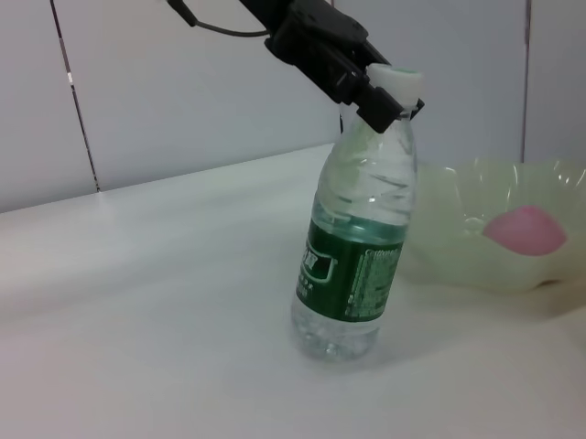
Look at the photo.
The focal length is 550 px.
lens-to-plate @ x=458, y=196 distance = 55cm
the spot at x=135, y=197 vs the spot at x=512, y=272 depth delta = 36cm
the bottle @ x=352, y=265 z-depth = 32cm
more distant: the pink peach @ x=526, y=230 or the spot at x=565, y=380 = the pink peach @ x=526, y=230
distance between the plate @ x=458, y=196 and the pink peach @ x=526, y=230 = 13cm
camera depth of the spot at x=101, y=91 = 78cm
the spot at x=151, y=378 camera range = 37cm
